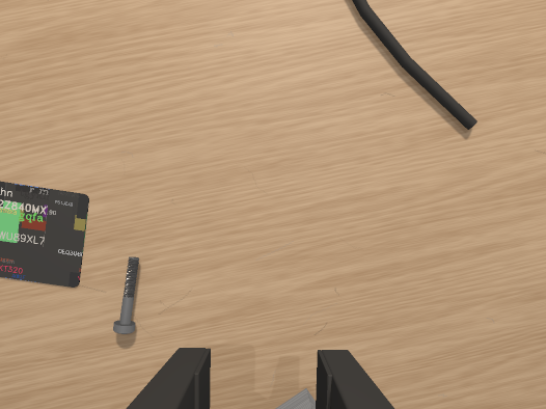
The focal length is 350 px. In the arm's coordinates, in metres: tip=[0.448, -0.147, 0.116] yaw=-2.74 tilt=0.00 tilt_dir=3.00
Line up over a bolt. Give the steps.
Bolt: pixel (128, 299)
Where the gripper would land: (264, 318)
Error right in the image ≈ -0.076 m
Error up in the image ≈ 0.012 m
Image right, in the arm's axes = (cos(yaw), sin(yaw)) = (cos(-2.74), sin(-2.74)) = (-0.920, -0.391)
Image up, in the arm's axes = (-sin(yaw), cos(yaw)) = (0.391, -0.920)
Move = error right · image right + error up · image up = -0.076 · (-0.920, -0.391) + 0.012 · (0.391, -0.920) = (0.075, 0.019) m
New position = tip + move = (0.448, -0.147) + (0.075, 0.019) = (0.523, -0.128) m
Length of the move = √(0.075² + 0.019²) = 0.077 m
Already lined up (within 0.02 m)? 0.077 ≥ 0.02, so no
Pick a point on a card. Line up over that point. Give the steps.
Card: pixel (14, 230)
Where the gripper would land: (264, 318)
Error right in the image ≈ -0.144 m
Error up in the image ≈ 0.048 m
Image right, in the arm's axes = (cos(yaw), sin(yaw)) = (cos(-2.74), sin(-2.74)) = (-0.920, -0.391)
Image up, in the arm's axes = (-sin(yaw), cos(yaw)) = (0.391, -0.920)
Move = error right · image right + error up · image up = -0.144 · (-0.920, -0.391) + 0.048 · (0.391, -0.920) = (0.151, 0.012) m
New position = tip + move = (0.448, -0.147) + (0.151, 0.012) = (0.599, -0.135) m
Length of the move = √(0.151² + 0.012²) = 0.151 m
Already lined up (within 0.02 m)? 0.151 ≥ 0.02, so no
